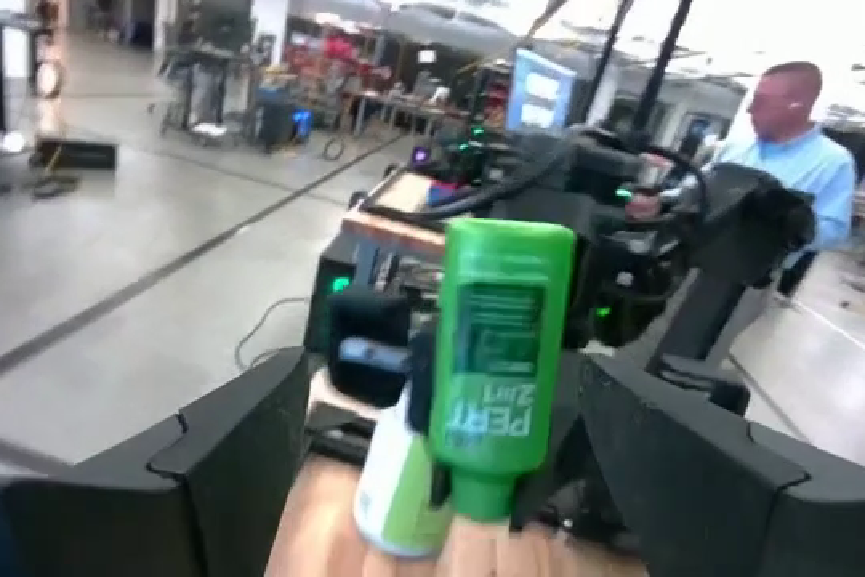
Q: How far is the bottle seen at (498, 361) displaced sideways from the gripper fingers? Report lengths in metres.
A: 0.022 m right.
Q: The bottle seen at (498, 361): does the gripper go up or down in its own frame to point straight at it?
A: Down.
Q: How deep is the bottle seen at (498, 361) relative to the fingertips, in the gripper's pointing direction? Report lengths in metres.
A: ~0.051 m.
